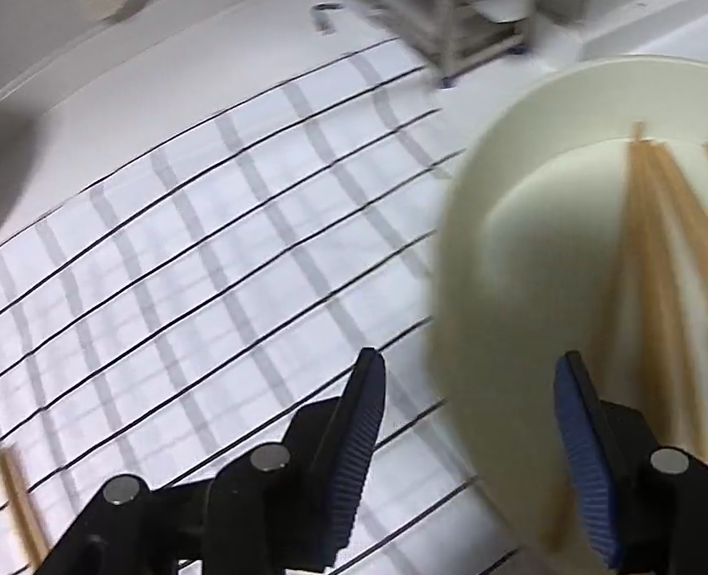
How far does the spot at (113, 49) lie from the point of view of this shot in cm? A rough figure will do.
38 centimeters
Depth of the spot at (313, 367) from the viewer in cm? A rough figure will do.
25 centimeters
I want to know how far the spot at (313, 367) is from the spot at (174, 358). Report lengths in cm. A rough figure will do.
8 centimeters
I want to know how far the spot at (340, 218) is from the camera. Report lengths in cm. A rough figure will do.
29 centimeters
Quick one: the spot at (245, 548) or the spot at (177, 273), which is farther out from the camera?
the spot at (177, 273)
